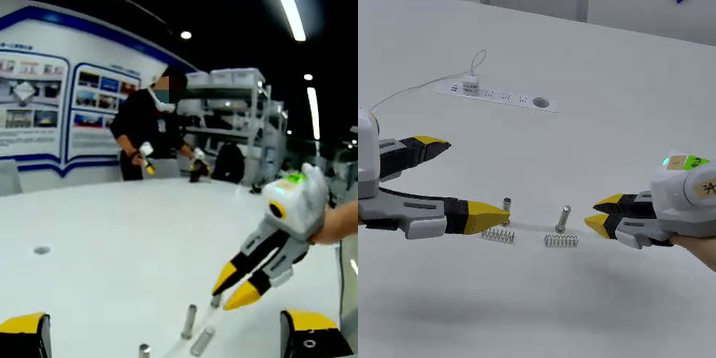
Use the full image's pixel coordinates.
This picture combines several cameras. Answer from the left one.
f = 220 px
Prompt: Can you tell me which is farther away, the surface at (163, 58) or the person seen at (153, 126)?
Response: surface at (163, 58)

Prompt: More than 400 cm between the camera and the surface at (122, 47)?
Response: No

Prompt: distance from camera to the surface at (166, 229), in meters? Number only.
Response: 0.65

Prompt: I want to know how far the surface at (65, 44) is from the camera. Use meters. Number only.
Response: 1.82

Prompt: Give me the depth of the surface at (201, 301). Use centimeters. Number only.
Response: 34

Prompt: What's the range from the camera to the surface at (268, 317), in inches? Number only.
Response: 12

